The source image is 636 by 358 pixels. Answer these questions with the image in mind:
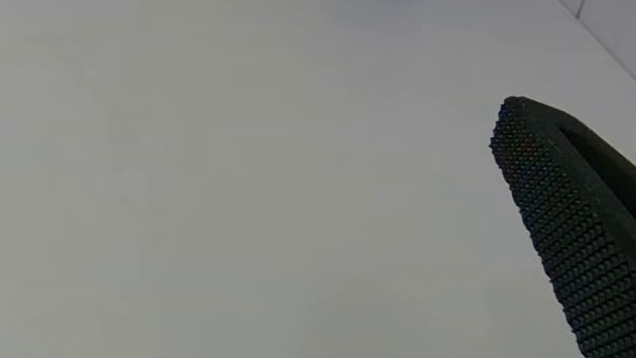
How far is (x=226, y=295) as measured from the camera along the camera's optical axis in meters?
0.278

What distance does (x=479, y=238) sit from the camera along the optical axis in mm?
320

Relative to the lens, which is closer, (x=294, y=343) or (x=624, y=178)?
(x=624, y=178)

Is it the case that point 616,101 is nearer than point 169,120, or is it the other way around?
point 169,120

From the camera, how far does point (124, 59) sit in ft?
1.308

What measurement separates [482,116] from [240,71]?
13.0 cm

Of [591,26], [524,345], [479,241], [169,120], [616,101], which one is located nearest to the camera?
[524,345]

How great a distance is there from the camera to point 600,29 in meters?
0.465

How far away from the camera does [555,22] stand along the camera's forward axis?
0.480 metres

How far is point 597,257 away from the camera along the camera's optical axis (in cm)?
10.3

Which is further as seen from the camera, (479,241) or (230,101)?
(230,101)

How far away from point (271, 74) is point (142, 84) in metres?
0.073

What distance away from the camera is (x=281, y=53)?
0.422m

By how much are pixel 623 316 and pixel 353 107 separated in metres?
0.295

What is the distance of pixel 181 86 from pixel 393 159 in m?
0.120

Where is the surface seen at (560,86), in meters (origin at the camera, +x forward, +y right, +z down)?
(0.422, 0.128, -0.051)

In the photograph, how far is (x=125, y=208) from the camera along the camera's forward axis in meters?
0.307

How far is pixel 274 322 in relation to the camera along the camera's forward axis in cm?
27.1

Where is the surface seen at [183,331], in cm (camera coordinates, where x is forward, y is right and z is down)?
(26.2, -5.0, 5.6)

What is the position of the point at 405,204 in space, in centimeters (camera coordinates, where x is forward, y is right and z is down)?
(33.2, 3.7, 1.1)

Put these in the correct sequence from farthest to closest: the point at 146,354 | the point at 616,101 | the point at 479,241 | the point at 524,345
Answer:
the point at 616,101 → the point at 479,241 → the point at 524,345 → the point at 146,354

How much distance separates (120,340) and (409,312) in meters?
0.109

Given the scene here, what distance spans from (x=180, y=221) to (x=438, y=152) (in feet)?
0.437
